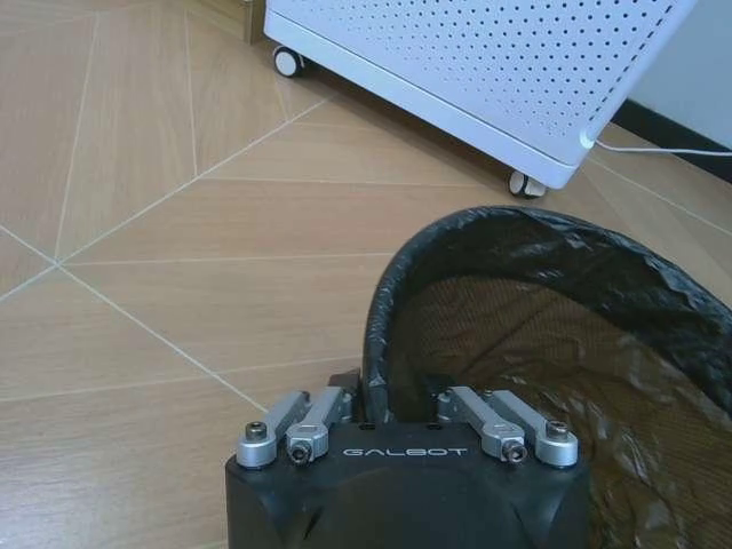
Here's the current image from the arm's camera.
- point (53, 138)-point (348, 82) closer to camera: Point (53, 138)
- point (289, 307)-point (548, 98) closer to camera: Point (289, 307)
- point (178, 213)-point (476, 190) closer to camera: Point (178, 213)
- estimated depth of point (526, 117): 632 mm
